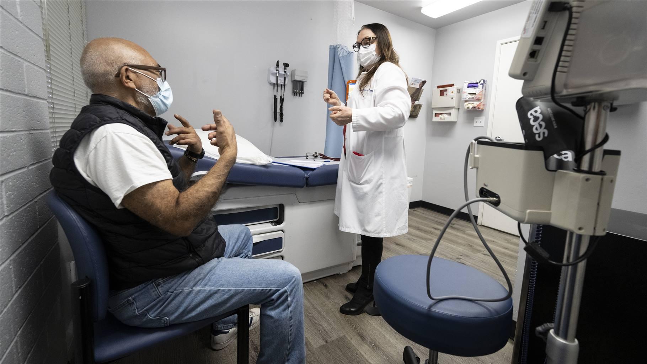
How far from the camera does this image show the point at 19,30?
0.75 m

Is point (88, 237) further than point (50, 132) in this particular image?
No

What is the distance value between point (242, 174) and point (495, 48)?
123 inches

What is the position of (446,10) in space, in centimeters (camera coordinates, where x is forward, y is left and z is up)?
(317, -132, 184)

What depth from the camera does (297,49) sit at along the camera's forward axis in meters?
2.73

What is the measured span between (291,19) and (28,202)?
2.44 meters

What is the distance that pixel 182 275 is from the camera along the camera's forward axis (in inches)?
35.2

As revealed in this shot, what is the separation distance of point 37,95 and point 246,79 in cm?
176

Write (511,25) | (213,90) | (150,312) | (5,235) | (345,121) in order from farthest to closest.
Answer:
1. (511,25)
2. (213,90)
3. (345,121)
4. (150,312)
5. (5,235)

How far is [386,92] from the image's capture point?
1463mm

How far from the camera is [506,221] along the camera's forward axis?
315 centimetres

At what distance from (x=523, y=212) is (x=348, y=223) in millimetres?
1078

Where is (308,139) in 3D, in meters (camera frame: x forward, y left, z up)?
(2.94, 0.15, 0.42)

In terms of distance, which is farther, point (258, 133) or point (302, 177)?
point (258, 133)

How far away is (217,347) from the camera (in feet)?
4.34

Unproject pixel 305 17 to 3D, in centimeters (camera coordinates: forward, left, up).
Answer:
(272, 16, 152)

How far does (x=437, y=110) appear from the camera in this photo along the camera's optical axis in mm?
3707

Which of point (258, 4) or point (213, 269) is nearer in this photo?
point (213, 269)

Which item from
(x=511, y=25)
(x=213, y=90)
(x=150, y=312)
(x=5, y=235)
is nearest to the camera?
(x=5, y=235)

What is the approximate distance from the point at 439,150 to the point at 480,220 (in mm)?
982

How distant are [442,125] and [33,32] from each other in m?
3.71

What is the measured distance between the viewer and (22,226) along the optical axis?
0.77m

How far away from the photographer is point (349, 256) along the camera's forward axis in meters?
1.96
